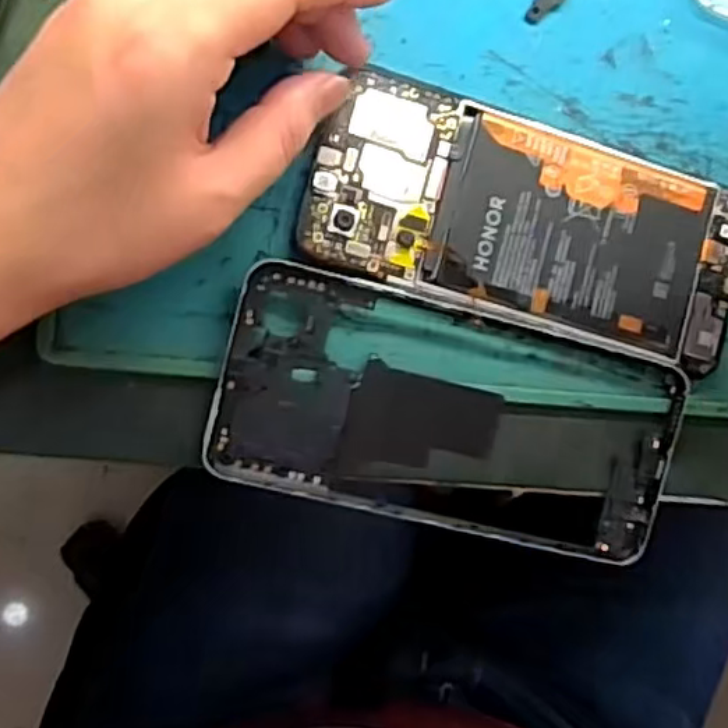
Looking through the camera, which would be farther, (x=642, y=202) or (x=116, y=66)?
(x=642, y=202)

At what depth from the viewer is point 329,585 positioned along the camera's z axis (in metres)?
0.50

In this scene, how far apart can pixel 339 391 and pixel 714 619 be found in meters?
0.46

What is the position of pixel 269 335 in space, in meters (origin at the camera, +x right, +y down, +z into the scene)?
(-0.033, -0.010, 0.282)

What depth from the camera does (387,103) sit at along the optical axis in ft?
0.94

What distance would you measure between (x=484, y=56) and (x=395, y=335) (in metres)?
0.11

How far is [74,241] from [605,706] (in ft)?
1.54

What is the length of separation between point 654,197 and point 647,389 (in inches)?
2.82

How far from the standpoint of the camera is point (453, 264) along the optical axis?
0.29m

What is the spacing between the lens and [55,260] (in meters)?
0.22

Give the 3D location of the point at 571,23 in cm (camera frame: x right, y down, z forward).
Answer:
(7.8, -12.8, 30.4)

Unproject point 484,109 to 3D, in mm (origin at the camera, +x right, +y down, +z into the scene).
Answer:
(43, -92, 291)

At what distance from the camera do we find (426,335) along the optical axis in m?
0.30

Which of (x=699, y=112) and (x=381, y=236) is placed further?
(x=699, y=112)

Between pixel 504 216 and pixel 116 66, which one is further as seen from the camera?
pixel 504 216

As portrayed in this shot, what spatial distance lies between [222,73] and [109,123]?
0.03m

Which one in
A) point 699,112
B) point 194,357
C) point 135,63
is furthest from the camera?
point 699,112

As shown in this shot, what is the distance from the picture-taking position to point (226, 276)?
284 millimetres

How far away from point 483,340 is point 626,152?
92 mm

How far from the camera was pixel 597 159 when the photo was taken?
0.977 feet

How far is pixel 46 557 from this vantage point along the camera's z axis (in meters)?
1.04

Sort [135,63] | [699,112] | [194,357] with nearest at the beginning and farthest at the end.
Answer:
[135,63] → [194,357] → [699,112]

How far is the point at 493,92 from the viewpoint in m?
0.30
